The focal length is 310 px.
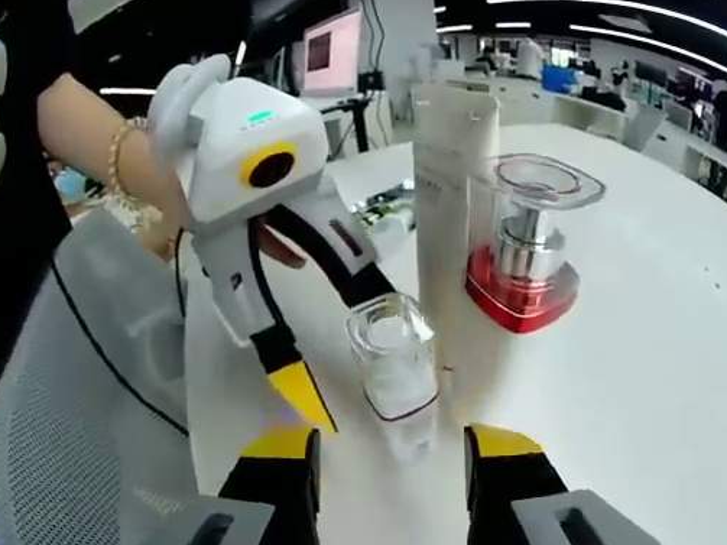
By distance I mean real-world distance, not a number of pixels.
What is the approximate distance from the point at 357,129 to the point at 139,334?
817 mm

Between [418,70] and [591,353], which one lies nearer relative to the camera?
[591,353]

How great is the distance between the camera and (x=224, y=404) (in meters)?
0.223

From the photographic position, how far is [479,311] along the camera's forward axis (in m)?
0.105

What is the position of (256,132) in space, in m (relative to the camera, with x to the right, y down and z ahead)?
(-0.044, -0.056, 0.109)

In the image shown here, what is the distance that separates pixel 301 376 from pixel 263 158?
10.9cm

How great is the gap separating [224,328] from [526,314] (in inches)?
11.54

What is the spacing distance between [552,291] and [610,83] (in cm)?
565.6

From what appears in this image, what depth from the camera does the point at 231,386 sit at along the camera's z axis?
0.777ft

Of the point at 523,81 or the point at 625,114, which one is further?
the point at 523,81

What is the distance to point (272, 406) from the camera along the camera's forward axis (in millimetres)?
217

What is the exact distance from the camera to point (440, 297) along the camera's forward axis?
0.153m

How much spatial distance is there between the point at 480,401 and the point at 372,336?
7.1 centimetres

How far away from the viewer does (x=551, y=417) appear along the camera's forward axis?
166 mm

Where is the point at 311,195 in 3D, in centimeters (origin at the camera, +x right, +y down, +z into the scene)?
(-3.1, -4.5, 17.6)

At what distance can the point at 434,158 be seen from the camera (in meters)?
0.121

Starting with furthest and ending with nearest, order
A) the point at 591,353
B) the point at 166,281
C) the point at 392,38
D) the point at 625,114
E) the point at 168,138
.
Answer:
the point at 392,38 > the point at 625,114 > the point at 166,281 > the point at 591,353 > the point at 168,138

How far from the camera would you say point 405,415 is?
0.114m

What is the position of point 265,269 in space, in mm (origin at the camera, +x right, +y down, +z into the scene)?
(-123, -5, 370)

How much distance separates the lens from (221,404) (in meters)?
0.224

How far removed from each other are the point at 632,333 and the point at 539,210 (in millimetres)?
236

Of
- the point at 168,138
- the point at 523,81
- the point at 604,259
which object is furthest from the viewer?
the point at 523,81

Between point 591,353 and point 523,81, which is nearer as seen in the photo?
point 591,353
